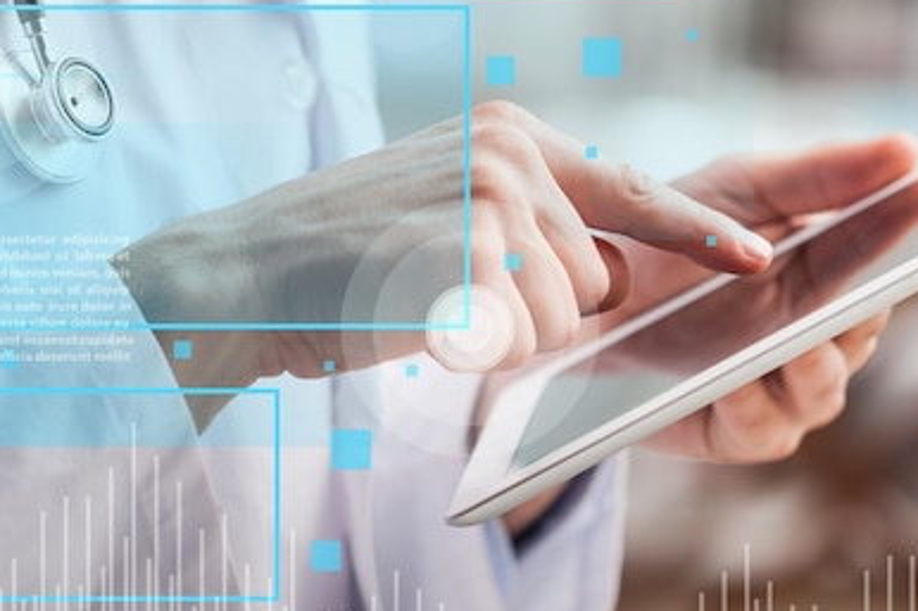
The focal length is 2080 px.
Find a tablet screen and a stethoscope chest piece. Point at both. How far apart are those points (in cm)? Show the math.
Tablet screen: pixel (795, 286), depth ≈ 63.2 cm
Stethoscope chest piece: pixel (55, 117), depth ≈ 62.9 cm
Gap in the image plane ≈ 23.0 cm
Depth gap = 63.2 − 62.9 = 0.3 cm
Total distance = √(gap in the image plane² + depth gap²) = √(23.0² + 0.3²) = 23.0 cm
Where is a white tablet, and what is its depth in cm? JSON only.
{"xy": [790, 298], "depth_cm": 63.0}
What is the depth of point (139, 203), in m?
0.638
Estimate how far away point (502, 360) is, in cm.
64.7
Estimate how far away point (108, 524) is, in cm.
64.3
